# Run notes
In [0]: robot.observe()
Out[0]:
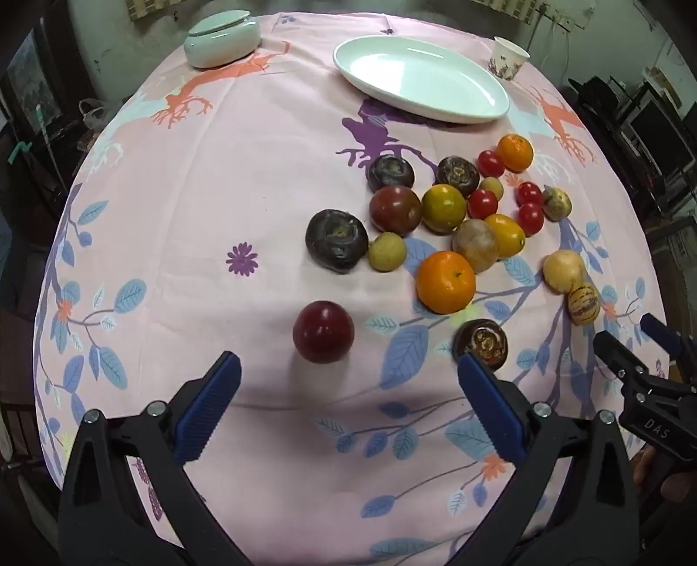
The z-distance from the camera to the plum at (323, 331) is 15 centimeters.
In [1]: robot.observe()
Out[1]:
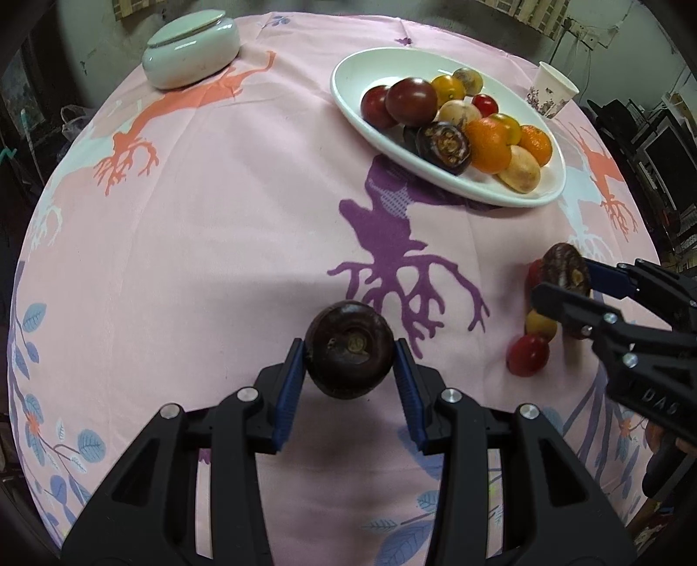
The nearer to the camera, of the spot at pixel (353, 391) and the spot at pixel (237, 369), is the spot at pixel (353, 391).
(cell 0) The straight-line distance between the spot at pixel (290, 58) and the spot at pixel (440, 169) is 30 centimeters.
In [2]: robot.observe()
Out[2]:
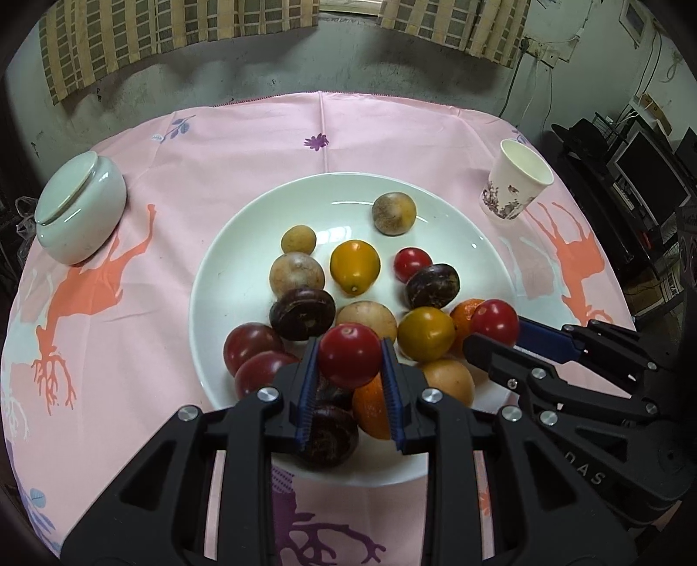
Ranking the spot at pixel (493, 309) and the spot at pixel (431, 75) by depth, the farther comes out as the spot at pixel (431, 75).
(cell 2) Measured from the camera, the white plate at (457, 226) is 24 centimeters away.
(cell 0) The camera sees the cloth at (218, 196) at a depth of 21 centimeters.
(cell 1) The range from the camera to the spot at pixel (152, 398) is 12 centimeters.
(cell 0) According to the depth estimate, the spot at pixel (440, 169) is 23 centimeters from the camera.
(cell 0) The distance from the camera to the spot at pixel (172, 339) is 17 centimeters.
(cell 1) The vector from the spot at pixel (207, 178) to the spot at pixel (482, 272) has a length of 22 centimeters.
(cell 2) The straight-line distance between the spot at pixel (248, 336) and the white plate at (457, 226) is 20 centimeters.
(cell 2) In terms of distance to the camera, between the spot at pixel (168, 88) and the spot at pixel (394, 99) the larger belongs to the spot at pixel (168, 88).
